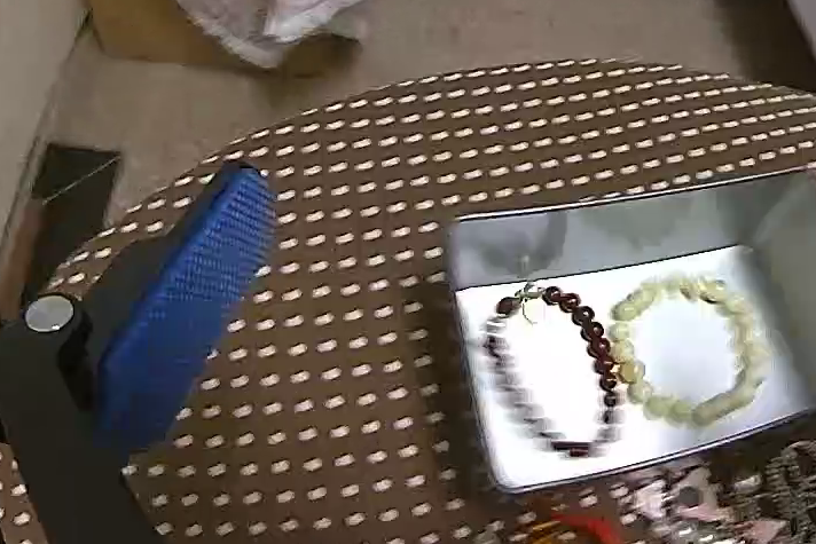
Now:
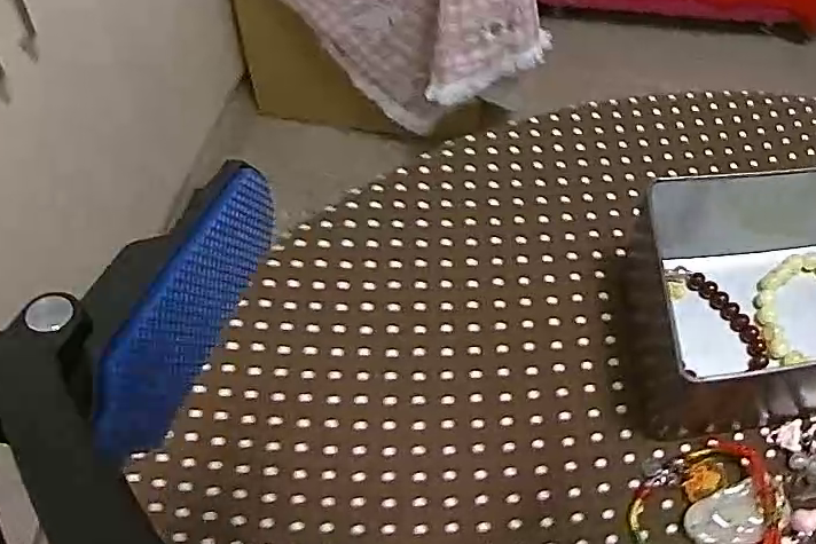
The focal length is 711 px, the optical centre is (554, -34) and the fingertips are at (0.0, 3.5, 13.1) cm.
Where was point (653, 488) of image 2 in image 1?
out of view
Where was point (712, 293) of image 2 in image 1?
[576, 310]
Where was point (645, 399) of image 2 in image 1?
[473, 461]
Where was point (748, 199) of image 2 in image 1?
[613, 216]
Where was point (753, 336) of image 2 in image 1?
[612, 376]
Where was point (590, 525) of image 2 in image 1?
out of view
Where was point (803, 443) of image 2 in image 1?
[666, 508]
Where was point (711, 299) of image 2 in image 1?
[576, 317]
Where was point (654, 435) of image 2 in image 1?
[490, 505]
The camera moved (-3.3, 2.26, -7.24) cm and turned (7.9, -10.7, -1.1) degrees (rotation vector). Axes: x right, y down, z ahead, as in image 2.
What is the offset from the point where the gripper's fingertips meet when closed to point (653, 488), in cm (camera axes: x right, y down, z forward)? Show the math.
Same point in image 1: out of view, so can't triangulate
Depth by eye ≈ 22.0 cm
Right of the camera ≈ 3.9 cm
Down from the camera ≈ 20.5 cm
From the fingertips = (right, down, depth) − fingertips = (3.9, 20.5, 22.0) − (0.0, 3.5, 13.1) = (3.9, 17.0, 8.9) cm
Between the fingers? no
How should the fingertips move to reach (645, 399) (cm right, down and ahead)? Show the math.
Same point in image 1: (473, 461)
Lens distortion: too large to triangulate
Depth by eye ≈ 24.8 cm
Right of the camera ≈ 3.7 cm
Down from the camera ≈ 17.6 cm
From the fingertips = (right, down, depth) − fingertips = (3.7, 17.6, 24.8) − (0.0, 3.5, 13.1) = (3.7, 14.1, 11.7) cm
Between the fingers? no
